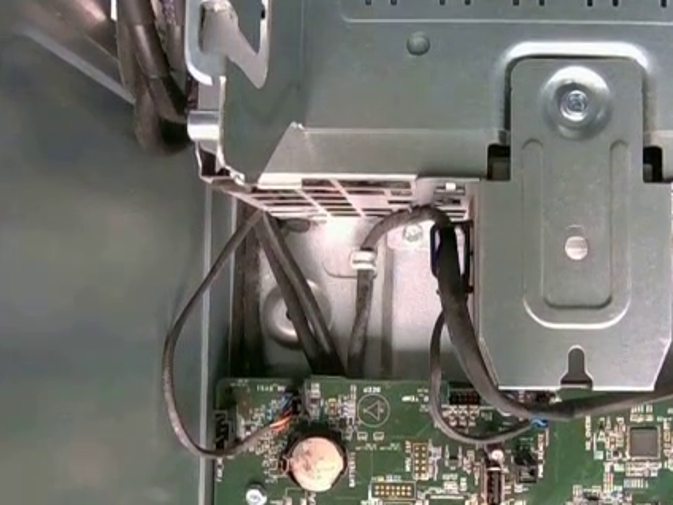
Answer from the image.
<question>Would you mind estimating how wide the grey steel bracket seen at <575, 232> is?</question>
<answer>Around 4.9 centimeters, I'd say.</answer>
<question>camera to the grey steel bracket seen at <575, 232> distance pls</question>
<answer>15.7 centimeters from the camera.</answer>
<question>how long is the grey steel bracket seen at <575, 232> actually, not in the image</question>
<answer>It comes to about 8.1 centimeters.</answer>
